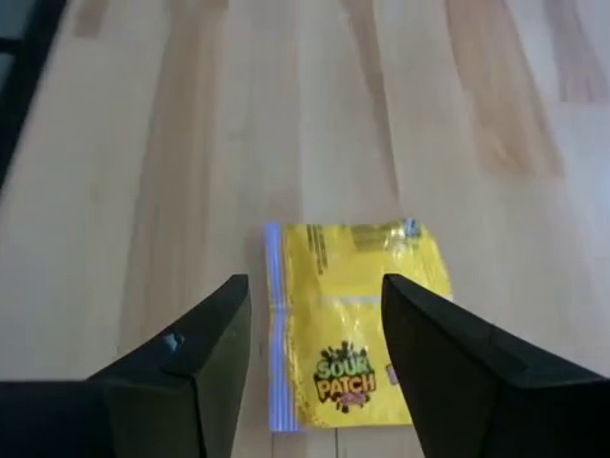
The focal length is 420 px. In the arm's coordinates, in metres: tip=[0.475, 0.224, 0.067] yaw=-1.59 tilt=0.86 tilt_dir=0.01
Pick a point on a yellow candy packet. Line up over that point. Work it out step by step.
Yellow candy packet: at (331, 260)
Where the gripper would land: (319, 342)
Gap right in the image: about 0.005 m
Gap up in the image: about 0.030 m
Image right, in the arm's axes = (cos(yaw), sin(yaw)) = (cos(-1.59), sin(-1.59)) = (-0.019, -1.000)
Image up, in the arm's axes = (-sin(yaw), cos(yaw)) = (1.000, -0.019)
Move = gap right * image right + gap up * image up = 0.005 * (-0.019, -1.000) + 0.030 * (1.000, -0.019) = (0.030, -0.006) m
New position = tip + move = (0.475, 0.224) + (0.030, -0.006) = (0.505, 0.218) m
Length of the move = sqrt(0.030^2 + (-0.006)^2) = 0.031 m
Lined up to begin with (within 0.02 m)? 0.031 >= 0.02, so no
